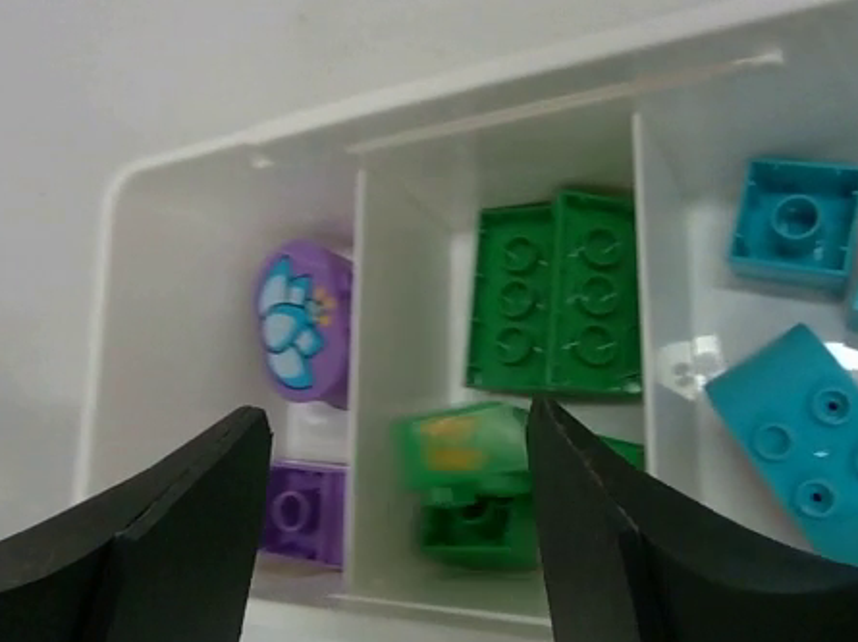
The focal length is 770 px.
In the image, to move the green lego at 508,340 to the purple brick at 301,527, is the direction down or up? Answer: down
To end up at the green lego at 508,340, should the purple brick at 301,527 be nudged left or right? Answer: right
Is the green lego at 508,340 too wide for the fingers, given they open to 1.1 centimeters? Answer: yes
